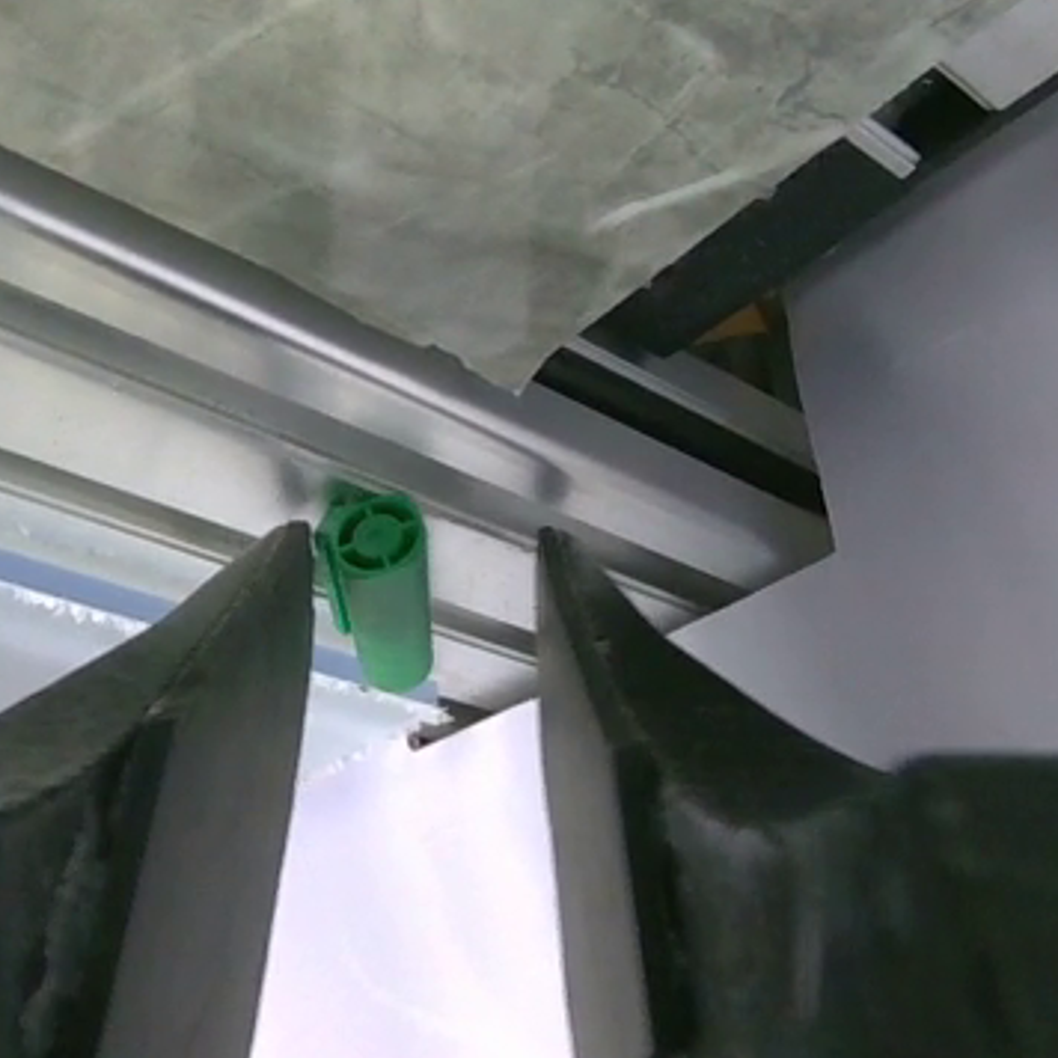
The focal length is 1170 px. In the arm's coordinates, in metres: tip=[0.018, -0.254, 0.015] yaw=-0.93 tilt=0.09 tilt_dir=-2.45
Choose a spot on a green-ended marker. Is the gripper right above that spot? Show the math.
Green-ended marker: pixel (370, 539)
Spot straight below the gripper: (415, 545)
Error right in the picture ≈ -0.005 m
Error up in the picture ≈ 0.003 m
Picture right, in the arm's axes = (cos(yaw), sin(yaw)) = (cos(-0.93), sin(-0.93)) = (0.598, -0.802)
Picture up, in the arm's axes = (-sin(yaw), cos(yaw)) = (0.802, 0.598)
Move = error right * picture right + error up * picture up = -0.005 * (0.598, -0.802) + 0.003 * (0.802, 0.598) = (-0.001, 0.006) m
New position = tip + move = (0.018, -0.254) + (-0.001, 0.006) = (0.017, -0.248) m
Length of the move = sqrt((-0.001)^2 + 0.006^2) = 0.006 m
Lined up (within 0.02 m)? 0.006 < 0.02, so yes
